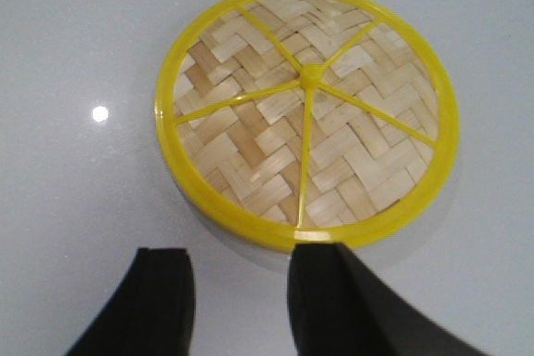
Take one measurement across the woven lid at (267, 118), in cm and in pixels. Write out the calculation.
Actual span ≈ 21.4 cm
Edges: (157, 125), (455, 108)
Apparent span = √((455 − 157)² + (125 − 108)²) = 298 px
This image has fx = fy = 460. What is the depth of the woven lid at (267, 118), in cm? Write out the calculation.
Distance from the camera = focal length × actual span ÷ apparent span = 460 × 21.4 ÷ 298 = 33.0 cm
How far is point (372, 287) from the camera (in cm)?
9.0
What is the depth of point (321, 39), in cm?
33.4
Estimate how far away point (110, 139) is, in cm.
33.6
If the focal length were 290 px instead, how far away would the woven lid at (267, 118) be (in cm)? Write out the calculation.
Distance from the camera = focal length × actual span ÷ apparent span = 290 × 21.4 ÷ 298 = 20.8 cm
